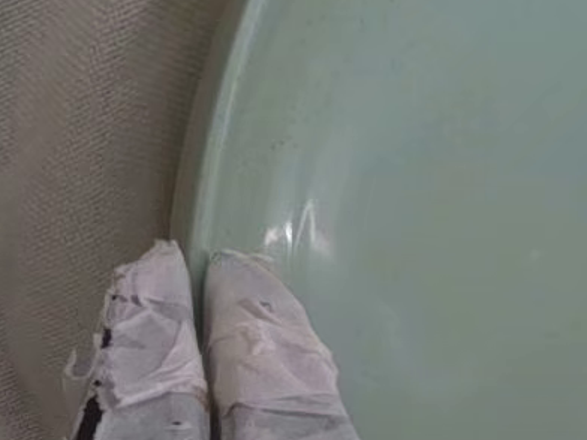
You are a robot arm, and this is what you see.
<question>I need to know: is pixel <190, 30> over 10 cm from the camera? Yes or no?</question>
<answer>Yes.</answer>
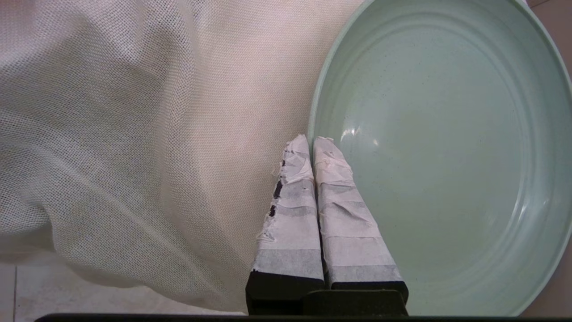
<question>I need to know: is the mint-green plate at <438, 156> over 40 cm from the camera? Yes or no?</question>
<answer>No.</answer>
